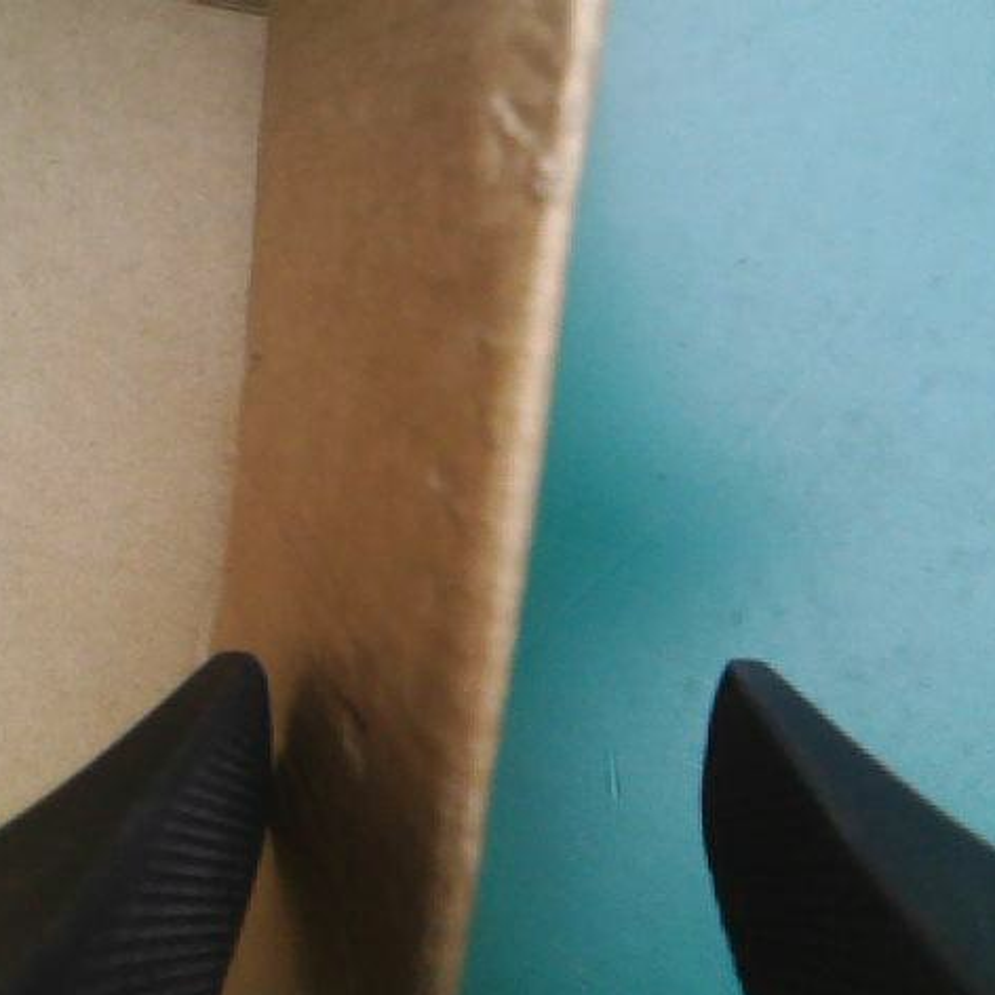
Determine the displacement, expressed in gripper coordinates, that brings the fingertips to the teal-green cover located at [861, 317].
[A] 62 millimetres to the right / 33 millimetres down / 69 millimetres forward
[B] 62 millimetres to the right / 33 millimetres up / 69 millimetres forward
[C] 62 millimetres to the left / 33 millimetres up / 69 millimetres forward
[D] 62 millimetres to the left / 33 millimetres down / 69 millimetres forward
B
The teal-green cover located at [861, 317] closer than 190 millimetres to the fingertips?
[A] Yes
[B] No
A
